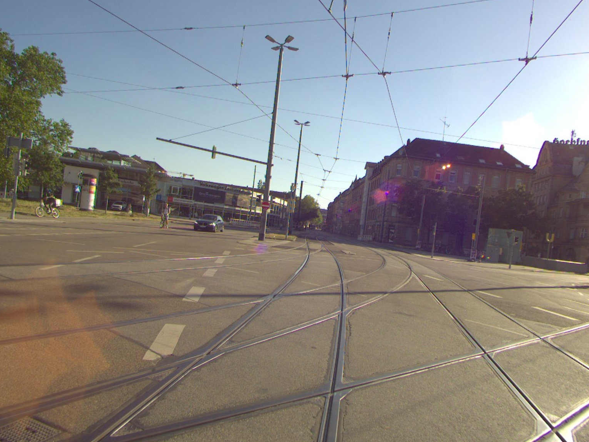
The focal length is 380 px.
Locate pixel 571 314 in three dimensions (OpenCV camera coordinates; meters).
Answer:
(7.57, 2.47, 10.05)

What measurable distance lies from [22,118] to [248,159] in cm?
2712

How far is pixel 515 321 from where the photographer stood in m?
8.27

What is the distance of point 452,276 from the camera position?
17637 millimetres

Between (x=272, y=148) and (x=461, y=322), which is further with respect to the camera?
(x=272, y=148)

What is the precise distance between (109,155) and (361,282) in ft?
245

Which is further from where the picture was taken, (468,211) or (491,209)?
(468,211)

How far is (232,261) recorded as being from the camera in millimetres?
13029

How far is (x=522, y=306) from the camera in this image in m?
10.5

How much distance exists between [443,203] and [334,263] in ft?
156

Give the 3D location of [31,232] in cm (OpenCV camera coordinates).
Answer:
(-970, 41, 1431)

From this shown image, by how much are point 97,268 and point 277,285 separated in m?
3.97

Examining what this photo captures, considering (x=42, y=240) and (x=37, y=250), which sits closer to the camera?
(x=37, y=250)

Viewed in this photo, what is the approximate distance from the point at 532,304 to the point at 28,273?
1261 centimetres

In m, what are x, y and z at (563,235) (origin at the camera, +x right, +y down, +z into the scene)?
(52.22, 2.63, 71.95)

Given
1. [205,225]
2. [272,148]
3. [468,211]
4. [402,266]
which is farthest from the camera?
[468,211]

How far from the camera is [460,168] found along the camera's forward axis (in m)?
67.0

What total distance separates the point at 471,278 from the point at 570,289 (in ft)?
16.8

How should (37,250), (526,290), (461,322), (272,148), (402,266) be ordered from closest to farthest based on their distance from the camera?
(461,322) < (37,250) < (526,290) < (402,266) < (272,148)

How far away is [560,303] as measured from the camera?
12.2 m

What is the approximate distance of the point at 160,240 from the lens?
17.0 m

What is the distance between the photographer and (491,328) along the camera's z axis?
7054mm

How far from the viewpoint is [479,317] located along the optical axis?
805cm
